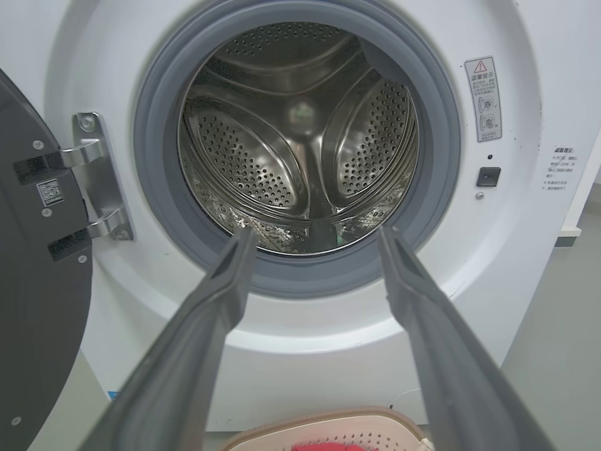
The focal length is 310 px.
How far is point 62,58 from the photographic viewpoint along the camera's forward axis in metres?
0.270

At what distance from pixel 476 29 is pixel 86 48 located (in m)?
0.347

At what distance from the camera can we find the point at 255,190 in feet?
2.499

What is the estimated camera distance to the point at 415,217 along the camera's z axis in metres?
0.349

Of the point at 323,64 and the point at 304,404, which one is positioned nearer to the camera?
the point at 304,404

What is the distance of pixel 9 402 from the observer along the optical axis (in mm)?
271

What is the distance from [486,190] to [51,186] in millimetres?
426

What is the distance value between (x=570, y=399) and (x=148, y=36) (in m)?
0.895

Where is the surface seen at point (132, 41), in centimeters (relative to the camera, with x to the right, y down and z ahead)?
(-14.9, -16.3, 27.2)

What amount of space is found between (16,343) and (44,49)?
252 millimetres

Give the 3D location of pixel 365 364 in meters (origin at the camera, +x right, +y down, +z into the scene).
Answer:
(0.092, 0.199, 0.438)

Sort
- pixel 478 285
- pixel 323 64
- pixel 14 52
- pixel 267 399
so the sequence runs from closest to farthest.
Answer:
pixel 14 52 < pixel 478 285 < pixel 267 399 < pixel 323 64

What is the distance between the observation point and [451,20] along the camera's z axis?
0.251 m

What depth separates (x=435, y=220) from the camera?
34.5 cm

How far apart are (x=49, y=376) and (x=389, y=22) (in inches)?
17.82

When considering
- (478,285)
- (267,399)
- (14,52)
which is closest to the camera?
(14,52)

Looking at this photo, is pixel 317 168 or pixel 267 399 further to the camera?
pixel 317 168

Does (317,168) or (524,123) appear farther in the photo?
(317,168)

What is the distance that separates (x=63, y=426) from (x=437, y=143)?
0.764 metres

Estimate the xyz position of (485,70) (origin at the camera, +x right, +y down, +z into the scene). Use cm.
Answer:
(17.3, -14.6, 26.9)

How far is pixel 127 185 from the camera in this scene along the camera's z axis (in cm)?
33.8

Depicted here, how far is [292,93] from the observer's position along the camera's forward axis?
64.2 centimetres

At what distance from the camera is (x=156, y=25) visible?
0.870ft
